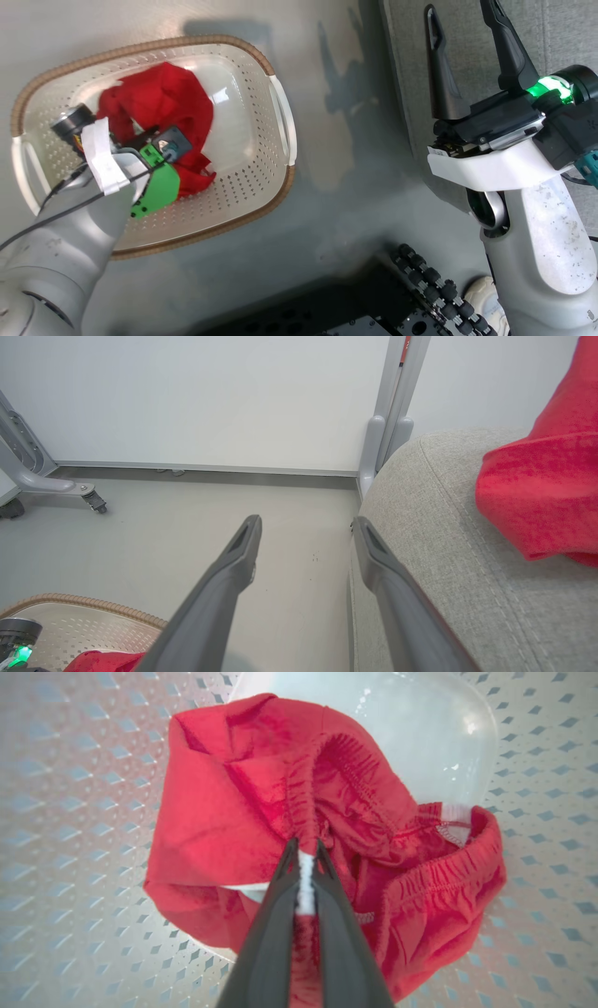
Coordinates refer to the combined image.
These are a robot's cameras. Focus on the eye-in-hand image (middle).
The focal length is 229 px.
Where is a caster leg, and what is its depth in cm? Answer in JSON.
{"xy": [93, 499], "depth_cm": 58.2}
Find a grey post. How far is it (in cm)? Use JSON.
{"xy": [388, 429], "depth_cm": 55.7}
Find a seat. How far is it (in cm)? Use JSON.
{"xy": [443, 532], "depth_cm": 16.5}
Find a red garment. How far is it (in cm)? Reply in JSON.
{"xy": [542, 489], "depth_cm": 10.7}
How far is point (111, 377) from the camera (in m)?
0.506
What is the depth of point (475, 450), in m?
0.205
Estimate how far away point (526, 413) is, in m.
0.508
